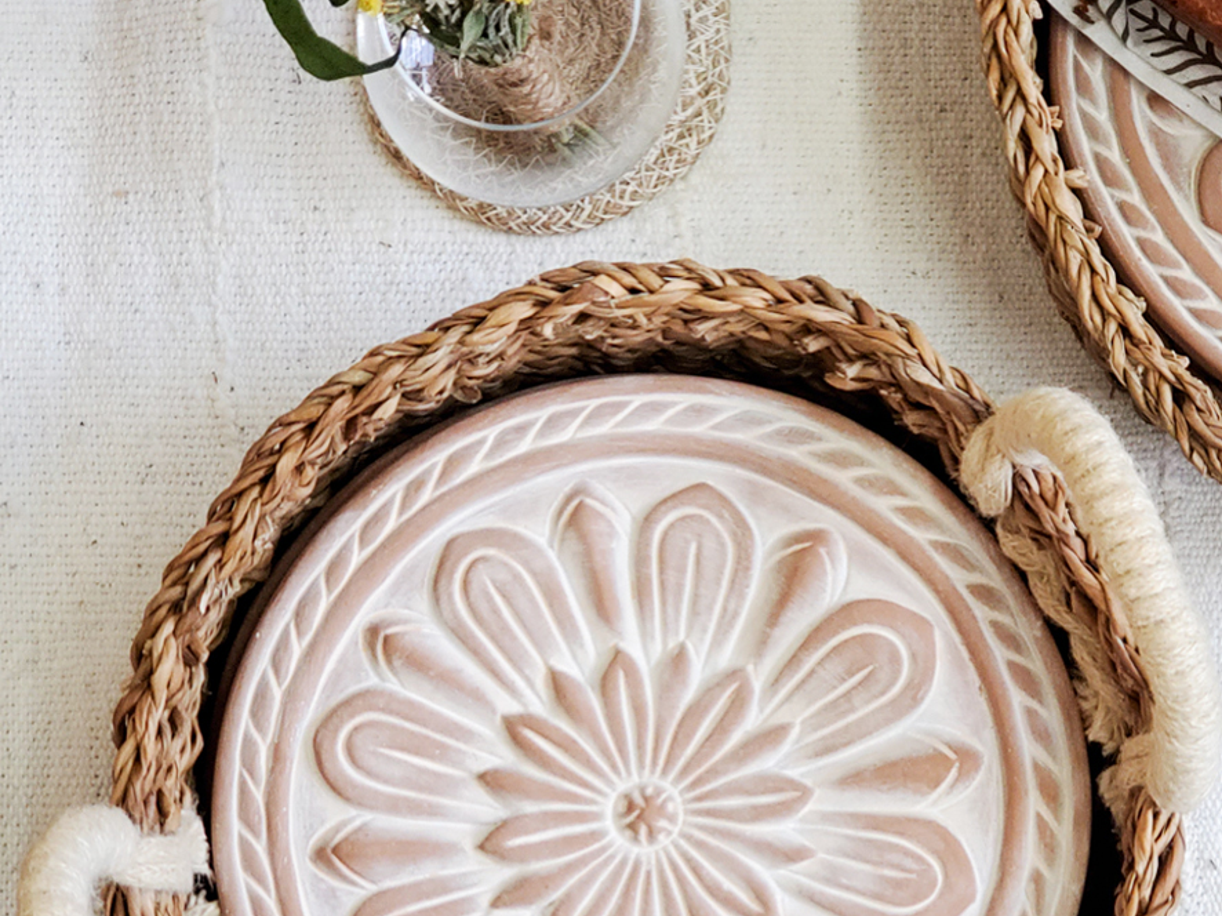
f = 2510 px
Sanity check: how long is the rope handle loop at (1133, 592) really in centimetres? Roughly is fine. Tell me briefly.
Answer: About 10 centimeters, I think.
